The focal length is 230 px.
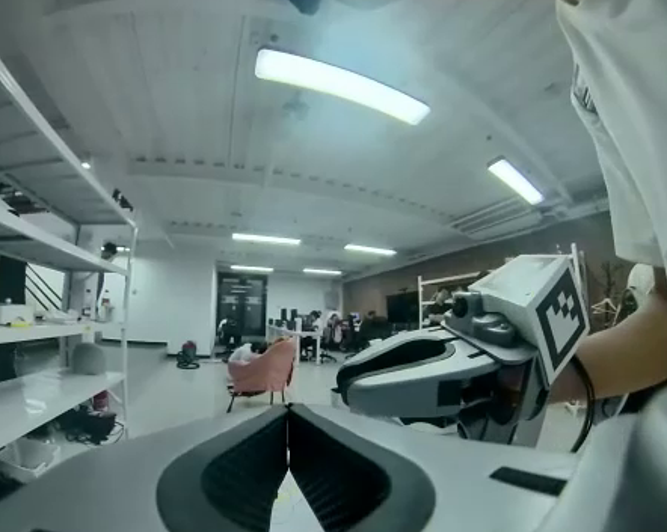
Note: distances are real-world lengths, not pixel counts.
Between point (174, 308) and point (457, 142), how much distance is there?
5.97 meters

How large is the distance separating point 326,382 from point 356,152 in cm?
348.6

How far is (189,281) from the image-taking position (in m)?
4.72

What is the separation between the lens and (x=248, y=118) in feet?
6.25

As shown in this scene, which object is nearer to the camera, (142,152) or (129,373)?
(142,152)

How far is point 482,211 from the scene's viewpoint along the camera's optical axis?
375.5cm

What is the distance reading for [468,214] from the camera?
404.2cm

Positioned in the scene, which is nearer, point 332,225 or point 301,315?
point 332,225

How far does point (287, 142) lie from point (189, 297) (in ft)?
14.01

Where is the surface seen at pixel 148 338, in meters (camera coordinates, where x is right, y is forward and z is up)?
(-4.247, 4.057, -1.638)

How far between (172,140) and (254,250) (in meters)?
3.46

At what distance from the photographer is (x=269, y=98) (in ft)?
5.66

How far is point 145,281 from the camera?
166.17 inches

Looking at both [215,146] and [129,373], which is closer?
[215,146]

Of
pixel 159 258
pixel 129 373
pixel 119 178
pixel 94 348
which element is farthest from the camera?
pixel 159 258

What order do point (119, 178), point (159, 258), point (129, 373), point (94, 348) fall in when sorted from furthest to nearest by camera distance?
point (159, 258), point (129, 373), point (119, 178), point (94, 348)

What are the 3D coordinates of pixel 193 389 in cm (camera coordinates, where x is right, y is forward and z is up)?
(-198.6, 262.9, -180.3)

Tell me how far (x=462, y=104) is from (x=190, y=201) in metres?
3.71

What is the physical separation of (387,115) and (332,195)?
52.22 inches

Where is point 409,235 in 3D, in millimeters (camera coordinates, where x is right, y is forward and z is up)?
(1680, 5077, 672)

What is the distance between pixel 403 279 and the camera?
533.7 cm

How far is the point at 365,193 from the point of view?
3398mm

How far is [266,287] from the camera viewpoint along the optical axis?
5545 millimetres
